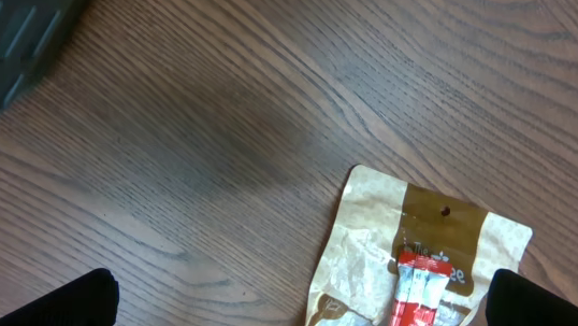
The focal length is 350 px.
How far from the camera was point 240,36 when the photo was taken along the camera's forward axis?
218 millimetres

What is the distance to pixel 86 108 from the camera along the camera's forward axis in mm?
226

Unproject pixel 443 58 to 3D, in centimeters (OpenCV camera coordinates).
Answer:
(10.2, -6.9, 22.9)

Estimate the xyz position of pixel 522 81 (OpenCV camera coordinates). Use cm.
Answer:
(16.1, -5.6, 23.5)

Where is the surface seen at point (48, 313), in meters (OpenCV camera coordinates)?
(-0.048, 0.030, 0.070)

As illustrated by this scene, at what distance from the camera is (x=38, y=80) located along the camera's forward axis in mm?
218

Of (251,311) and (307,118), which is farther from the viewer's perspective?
(251,311)

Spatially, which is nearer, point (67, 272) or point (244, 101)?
point (244, 101)

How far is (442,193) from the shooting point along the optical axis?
25.3cm

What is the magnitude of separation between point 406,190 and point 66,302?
21.9 cm

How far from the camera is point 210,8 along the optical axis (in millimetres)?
213

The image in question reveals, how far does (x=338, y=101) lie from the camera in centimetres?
23.2

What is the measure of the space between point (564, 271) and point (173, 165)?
12.56 inches

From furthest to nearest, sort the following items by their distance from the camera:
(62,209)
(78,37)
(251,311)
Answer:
(251,311), (62,209), (78,37)

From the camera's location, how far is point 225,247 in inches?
10.08

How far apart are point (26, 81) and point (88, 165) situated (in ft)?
0.199

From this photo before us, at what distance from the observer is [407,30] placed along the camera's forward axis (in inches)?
8.78

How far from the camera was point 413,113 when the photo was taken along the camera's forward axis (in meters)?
0.237

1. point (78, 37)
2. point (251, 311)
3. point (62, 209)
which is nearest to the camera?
point (78, 37)

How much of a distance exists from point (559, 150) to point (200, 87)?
259mm

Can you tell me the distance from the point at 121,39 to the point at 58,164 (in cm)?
9.4

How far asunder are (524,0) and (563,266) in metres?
0.210
